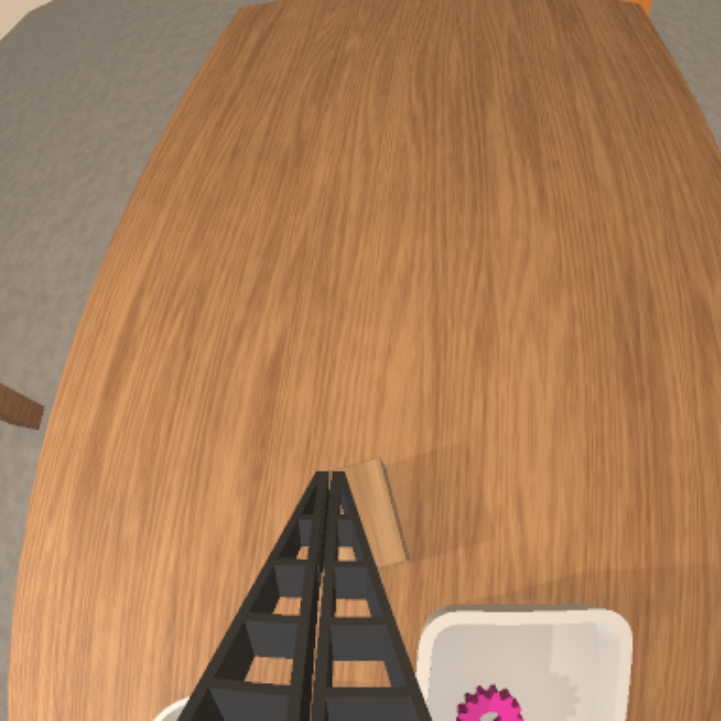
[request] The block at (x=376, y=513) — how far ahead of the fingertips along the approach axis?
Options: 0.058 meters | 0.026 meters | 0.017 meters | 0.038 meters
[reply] 0.058 meters
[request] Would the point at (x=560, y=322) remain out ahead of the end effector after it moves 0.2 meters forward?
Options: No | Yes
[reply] No
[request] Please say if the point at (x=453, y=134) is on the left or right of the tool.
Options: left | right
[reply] right
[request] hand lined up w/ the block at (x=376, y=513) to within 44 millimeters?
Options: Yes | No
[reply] No
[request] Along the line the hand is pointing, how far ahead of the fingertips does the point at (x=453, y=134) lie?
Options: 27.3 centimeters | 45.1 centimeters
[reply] 27.3 centimeters
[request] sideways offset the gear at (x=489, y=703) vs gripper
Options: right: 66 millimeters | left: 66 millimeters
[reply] right: 66 millimeters
